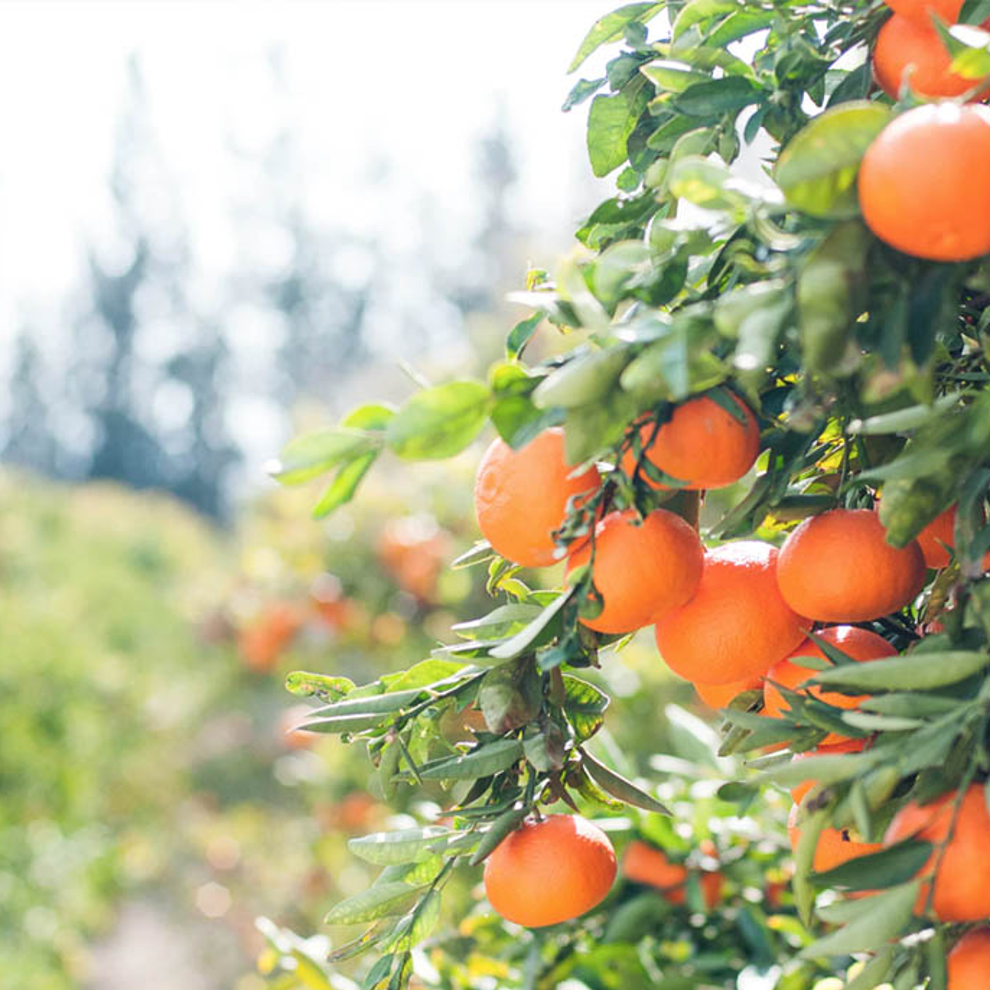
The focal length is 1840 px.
Quick one: point x=840, y=130 or point x=937, y=5, which is farther out from the camera? point x=937, y=5
Along the viewing direction, how far away is the green leaf located at x=905, y=671, in centimetres? 71.9 cm
So how far away from us is the ripe orange located at x=732, y=618 in this picture, in centimetres? 80.6 cm
Distance of point x=834, y=795 from the lens, in centimetres? 74.0 cm
Estimate the true distance between point x=534, y=716 and the ripe orange located at x=732, y=618. Answer in centimetres. 9.7 cm
In this picture, how far from the camera is point x=534, y=716, in centimetres? 81.2 cm
